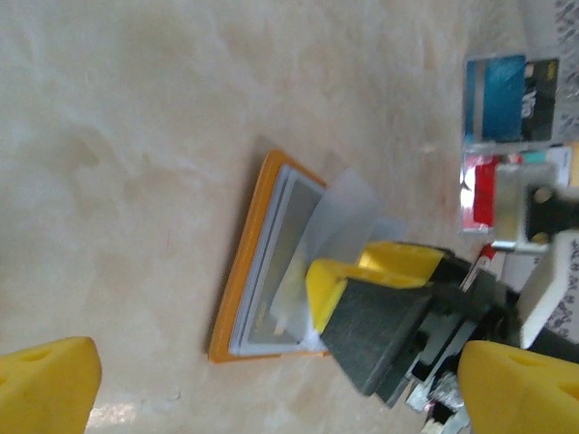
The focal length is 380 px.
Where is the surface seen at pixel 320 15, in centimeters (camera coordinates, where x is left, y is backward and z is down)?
(-1.7, -21.2, -11.2)

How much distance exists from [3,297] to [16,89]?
0.06 meters

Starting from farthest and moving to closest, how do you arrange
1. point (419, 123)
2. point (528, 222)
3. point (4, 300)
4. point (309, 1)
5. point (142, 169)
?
point (419, 123), point (309, 1), point (528, 222), point (142, 169), point (4, 300)

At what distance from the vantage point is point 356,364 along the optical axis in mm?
179

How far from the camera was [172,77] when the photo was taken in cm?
14.6

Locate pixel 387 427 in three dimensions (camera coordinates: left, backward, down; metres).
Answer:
(-0.092, -0.360, 0.200)

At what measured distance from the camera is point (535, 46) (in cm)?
66.3

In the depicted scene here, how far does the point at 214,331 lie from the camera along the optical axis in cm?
17.3

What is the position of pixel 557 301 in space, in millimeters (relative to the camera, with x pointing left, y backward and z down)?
(-111, -160, 35)

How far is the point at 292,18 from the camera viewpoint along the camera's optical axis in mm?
195

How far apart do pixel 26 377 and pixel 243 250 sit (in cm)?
11.4

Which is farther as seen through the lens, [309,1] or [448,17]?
[448,17]

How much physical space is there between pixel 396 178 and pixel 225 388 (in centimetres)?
20.8

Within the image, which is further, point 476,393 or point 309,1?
point 309,1

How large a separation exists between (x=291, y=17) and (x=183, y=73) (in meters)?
0.08

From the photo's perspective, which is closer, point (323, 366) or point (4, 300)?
point (4, 300)

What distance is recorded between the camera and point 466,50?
405 mm

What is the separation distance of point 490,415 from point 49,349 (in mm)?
97

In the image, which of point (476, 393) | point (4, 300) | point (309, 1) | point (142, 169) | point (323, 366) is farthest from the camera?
point (323, 366)

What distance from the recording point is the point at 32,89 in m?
0.11

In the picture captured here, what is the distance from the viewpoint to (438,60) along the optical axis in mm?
349

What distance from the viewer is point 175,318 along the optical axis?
0.16 m

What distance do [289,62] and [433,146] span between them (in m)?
0.22
